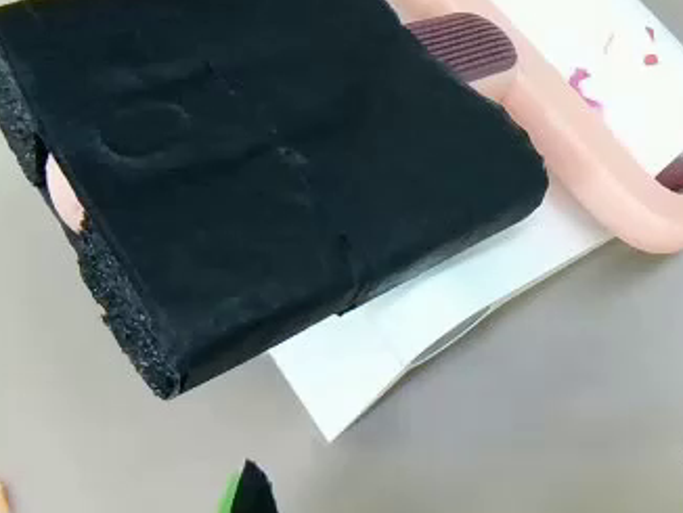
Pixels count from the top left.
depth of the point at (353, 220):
13 cm.
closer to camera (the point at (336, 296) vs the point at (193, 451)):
The point at (336, 296).
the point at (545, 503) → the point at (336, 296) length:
14 cm.
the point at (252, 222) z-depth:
12 cm.
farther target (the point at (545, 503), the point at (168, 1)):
The point at (545, 503).
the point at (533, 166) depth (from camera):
15 cm.
